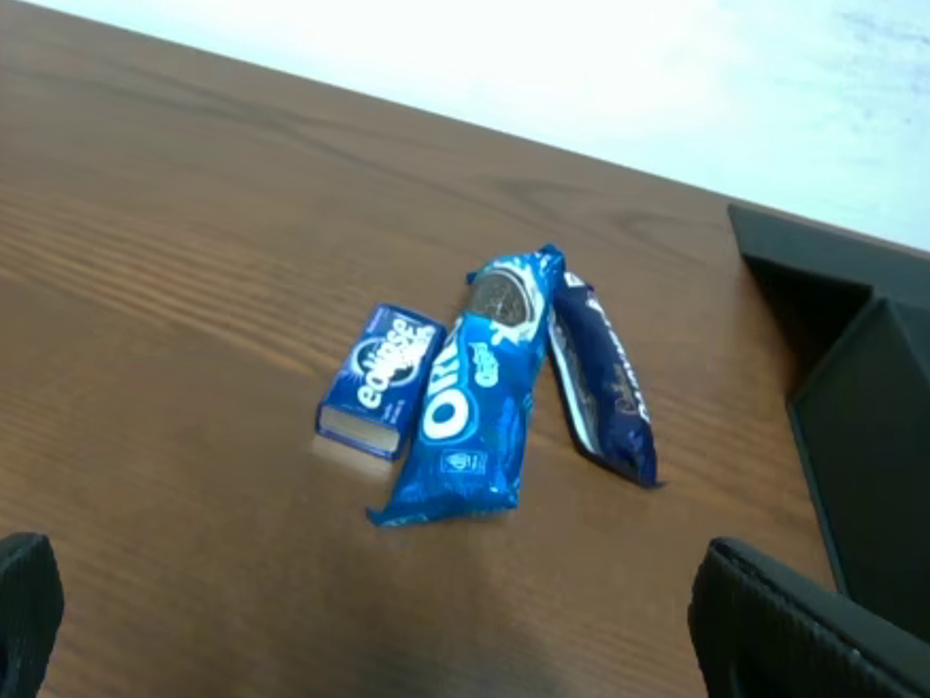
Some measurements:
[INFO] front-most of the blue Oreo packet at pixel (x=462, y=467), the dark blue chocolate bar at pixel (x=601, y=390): blue Oreo packet
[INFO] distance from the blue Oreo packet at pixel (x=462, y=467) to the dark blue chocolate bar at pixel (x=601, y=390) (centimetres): 10
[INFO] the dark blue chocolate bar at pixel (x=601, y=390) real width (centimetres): 3
